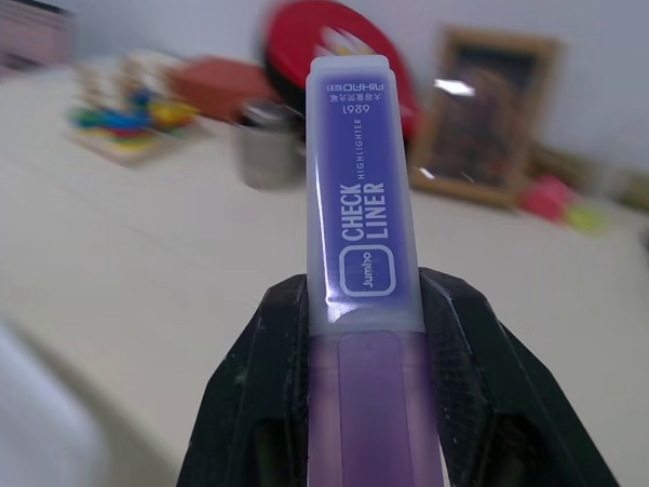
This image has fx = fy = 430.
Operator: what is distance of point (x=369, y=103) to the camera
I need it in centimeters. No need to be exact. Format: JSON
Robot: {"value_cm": 11}
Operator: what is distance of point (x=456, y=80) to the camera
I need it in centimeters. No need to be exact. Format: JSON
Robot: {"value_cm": 50}
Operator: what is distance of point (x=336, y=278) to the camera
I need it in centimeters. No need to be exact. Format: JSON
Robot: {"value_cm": 9}
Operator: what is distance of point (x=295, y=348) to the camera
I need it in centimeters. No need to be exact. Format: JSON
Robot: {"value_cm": 7}
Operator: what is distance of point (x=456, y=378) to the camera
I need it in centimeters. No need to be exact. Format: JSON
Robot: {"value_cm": 7}
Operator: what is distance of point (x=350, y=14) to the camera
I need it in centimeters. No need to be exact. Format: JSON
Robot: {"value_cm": 61}
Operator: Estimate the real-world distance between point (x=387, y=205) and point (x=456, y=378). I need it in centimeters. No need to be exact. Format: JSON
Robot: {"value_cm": 4}
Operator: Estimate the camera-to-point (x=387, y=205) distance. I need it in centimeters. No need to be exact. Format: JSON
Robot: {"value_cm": 10}
